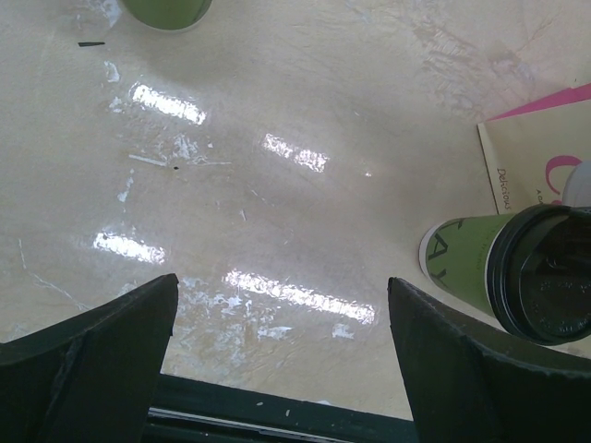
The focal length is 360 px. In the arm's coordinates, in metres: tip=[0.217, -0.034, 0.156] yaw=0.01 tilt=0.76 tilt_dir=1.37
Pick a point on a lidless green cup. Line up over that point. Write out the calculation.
Lidless green cup: at (162, 16)
Spot straight below the gripper: (252, 237)
Error right in the picture ≈ -0.059 m
Error up in the picture ≈ 0.147 m
Picture right, in the arm's axes = (cos(yaw), sin(yaw)) = (cos(0.01), sin(0.01)) = (1.000, 0.010)
Picture up, in the arm's axes = (-sin(yaw), cos(yaw)) = (-0.010, 1.000)
Move = error right × picture right + error up × picture up = -0.059 × (1.000, 0.010) + 0.147 × (-0.010, 1.000) = (-0.060, 0.146) m
Target = tip + move = (0.217, -0.034) + (-0.060, 0.146) = (0.157, 0.112) m
Length of the move = √((-0.060)² + 0.146²) = 0.158 m
Lined up to begin with (within 0.02 m)? 0.158 ≥ 0.02, so no
